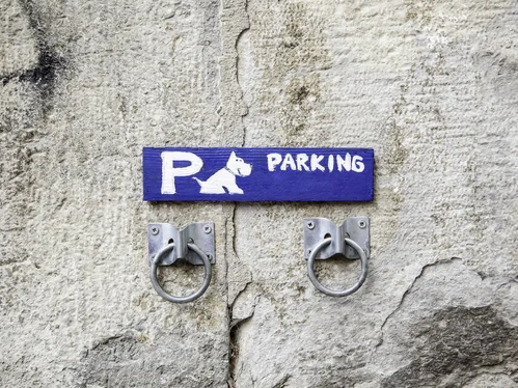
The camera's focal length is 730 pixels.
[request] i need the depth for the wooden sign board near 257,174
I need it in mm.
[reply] 924 millimeters
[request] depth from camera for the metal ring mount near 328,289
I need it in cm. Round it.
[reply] 92 centimeters
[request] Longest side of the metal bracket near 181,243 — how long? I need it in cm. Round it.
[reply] 8 centimeters
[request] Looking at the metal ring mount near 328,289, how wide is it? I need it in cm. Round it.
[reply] 8 centimeters
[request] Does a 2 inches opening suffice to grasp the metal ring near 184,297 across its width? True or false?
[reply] False
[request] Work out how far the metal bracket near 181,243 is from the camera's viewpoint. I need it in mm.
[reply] 918 millimeters
